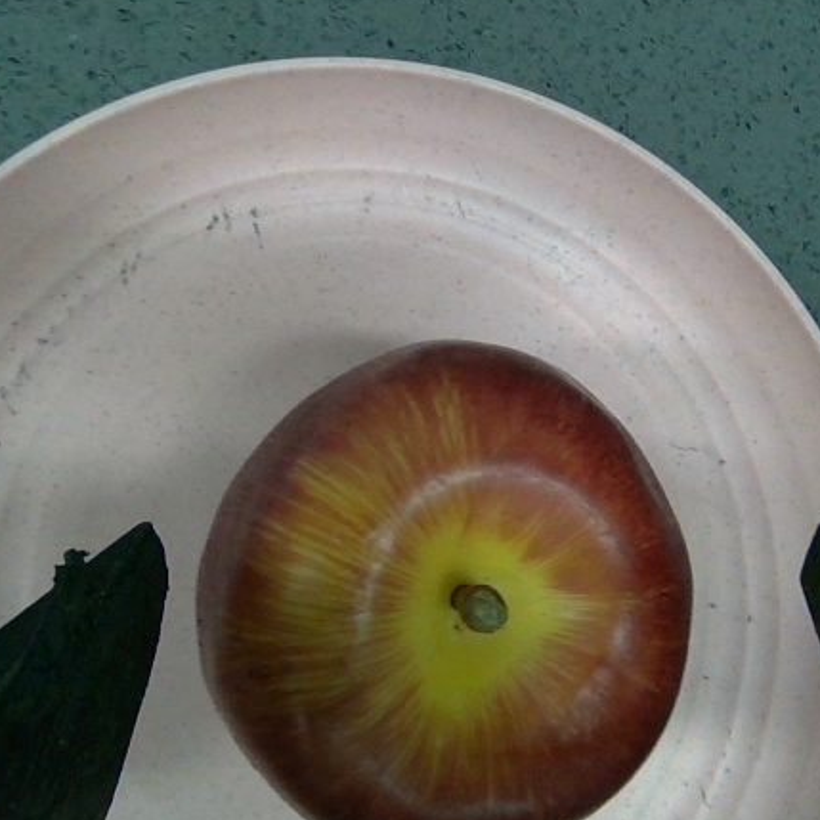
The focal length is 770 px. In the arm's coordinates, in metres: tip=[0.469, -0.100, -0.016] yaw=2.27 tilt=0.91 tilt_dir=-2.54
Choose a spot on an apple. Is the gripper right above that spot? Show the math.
Apple: at (446, 698)
Spot straight below the gripper: (481, 551)
Error right in the image ≈ -0.003 m
Error up in the image ≈ -0.018 m
Image right, in the arm's axes = (cos(yaw), sin(yaw)) = (cos(2.27), sin(2.27)) = (-0.644, 0.765)
Image up, in the arm's axes = (-sin(yaw), cos(yaw)) = (-0.765, -0.644)
Move = error right × image right + error up × image up = -0.003 × (-0.644, 0.765) + (-0.018) × (-0.765, -0.644) = (0.016, 0.009) m
New position = tip + move = (0.469, -0.100) + (0.016, 0.009) = (0.485, -0.091) m
Distance to move = √(0.016² + 0.009²) = 0.018 m
Lined up (within 0.02 m)? 0.018 < 0.02, so yes
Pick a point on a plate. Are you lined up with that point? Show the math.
Plate: at (367, 228)
Spot straight below the gripper: (481, 551)
Error right in the image ≈ -0.012 m
Error up in the image ≈ 0.086 m
Image right, in the arm's axes = (cos(yaw), sin(yaw)) = (cos(2.27), sin(2.27)) = (-0.644, 0.765)
Image up, in the arm's axes = (-sin(yaw), cos(yaw)) = (-0.765, -0.644)
Move = error right × image right + error up × image up = -0.012 × (-0.644, 0.765) + 0.086 × (-0.765, -0.644) = (-0.058, -0.065) m
New position = tip + move = (0.469, -0.100) + (-0.058, -0.065) = (0.411, -0.165) m
Distance to move = √((-0.058)² + (-0.065)²) = 0.087 m
Lined up (within 0.02 m)? 0.087 ≥ 0.02, so no
